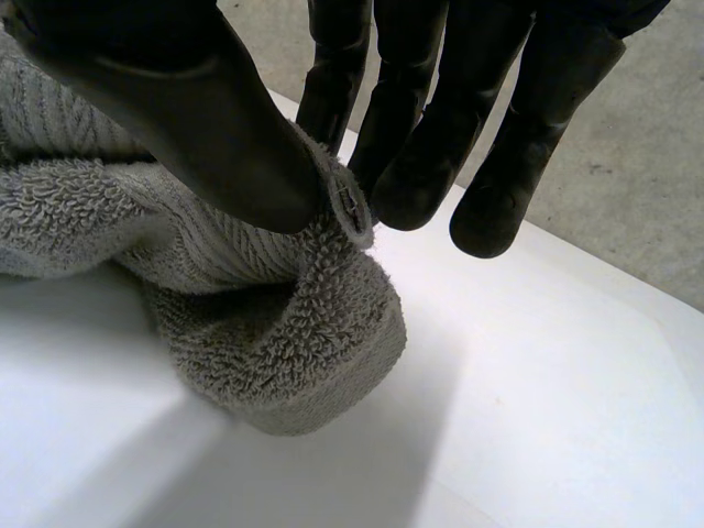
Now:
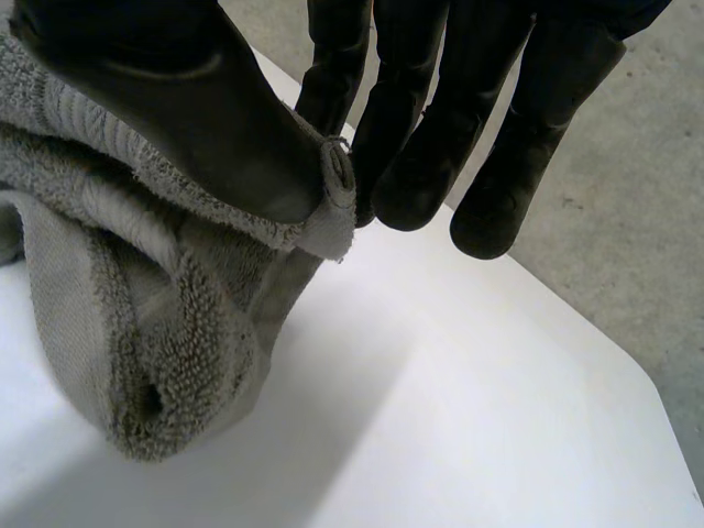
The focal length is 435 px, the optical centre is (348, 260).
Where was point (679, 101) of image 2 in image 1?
[687, 49]
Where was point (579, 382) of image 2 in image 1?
[656, 336]
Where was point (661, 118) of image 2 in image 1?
[673, 68]
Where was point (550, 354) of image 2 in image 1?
[620, 314]
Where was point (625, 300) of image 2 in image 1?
[674, 253]
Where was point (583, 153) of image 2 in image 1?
[601, 118]
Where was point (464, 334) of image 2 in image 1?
[539, 306]
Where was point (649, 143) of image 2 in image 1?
[666, 95]
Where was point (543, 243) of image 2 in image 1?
[579, 213]
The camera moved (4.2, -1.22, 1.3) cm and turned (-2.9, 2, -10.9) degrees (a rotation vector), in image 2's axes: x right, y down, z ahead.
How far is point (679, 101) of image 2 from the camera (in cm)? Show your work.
In image 1: (687, 49)
Lens distortion: small
Corrected for the turn = (687, 49) rotated by (2.9, -2, 10.9) degrees = (706, 95)
Parallax in x = 706 - 679 = 27 px
Pixels from centre = 706 - 348 = 358 px
Depth = (focal length · move right - pixels from centre · move ahead) / parallax = (435 · 4.2 - 358 · 1.3) / 27 = (1827 - 465.4) / 27 = 1361.6 / 27 = 50.4 cm
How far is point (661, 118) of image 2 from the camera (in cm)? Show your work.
In image 1: (673, 68)
Lens distortion: small
Corrected for the turn = (673, 68) rotated by (2.9, -2, 10.9) degrees = (688, 111)
Parallax in x = 688 - 661 = 27 px
Pixels from centre = 688 - 348 = 340 px
Depth = (focal length · move right - pixels from centre · move ahead) / parallax = (435 · 4.2 - 340 · 1.3) / 27 = (1827 - 442) / 27 = 1385 / 27 = 51.3 cm
